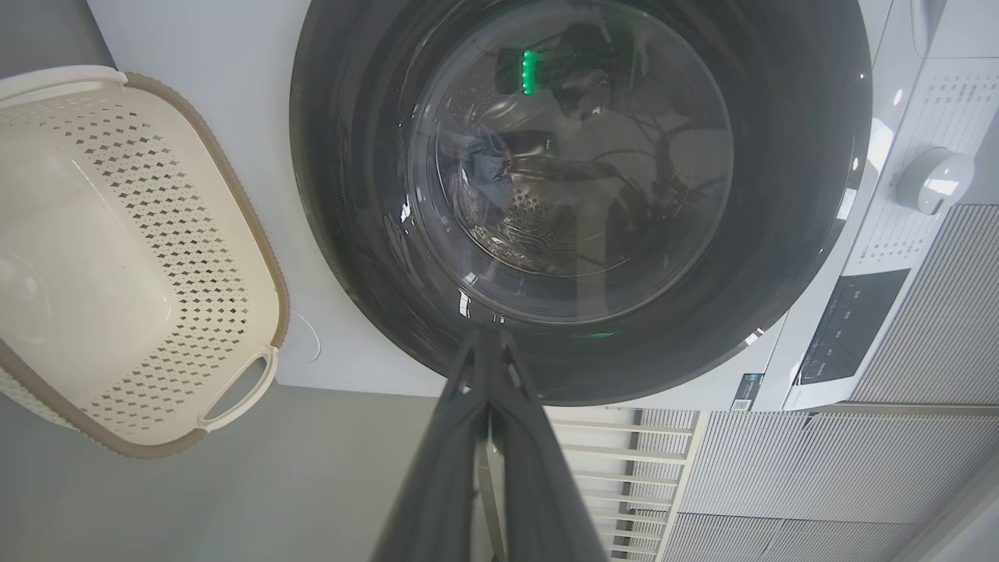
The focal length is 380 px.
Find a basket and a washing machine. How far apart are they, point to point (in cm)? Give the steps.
Basket: at (143, 293), depth ≈ 41.3 cm
Washing machine: at (633, 178), depth ≈ 35.0 cm
Difference across the image ≈ 53.3 cm
Depth difference = 41.3 − 35.0 = 6.3 cm
Distance = √(difference across the image² + depth difference²) = √(53.3² + 6.3²) = 53.7 cm
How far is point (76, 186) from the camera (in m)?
0.340
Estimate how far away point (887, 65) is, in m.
0.266
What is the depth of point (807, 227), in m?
0.294
